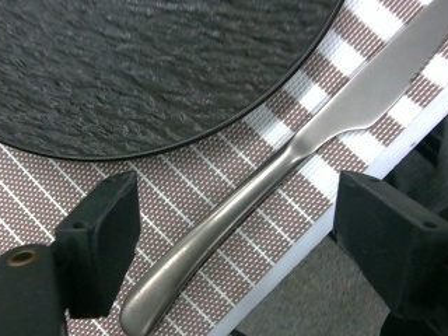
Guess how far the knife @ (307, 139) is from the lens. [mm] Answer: 133
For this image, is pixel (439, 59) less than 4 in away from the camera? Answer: No
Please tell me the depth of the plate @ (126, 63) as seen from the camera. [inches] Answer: 5.0
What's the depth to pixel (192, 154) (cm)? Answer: 13.8
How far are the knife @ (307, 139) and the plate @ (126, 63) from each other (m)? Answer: 0.084
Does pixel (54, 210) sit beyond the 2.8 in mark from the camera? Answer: Yes
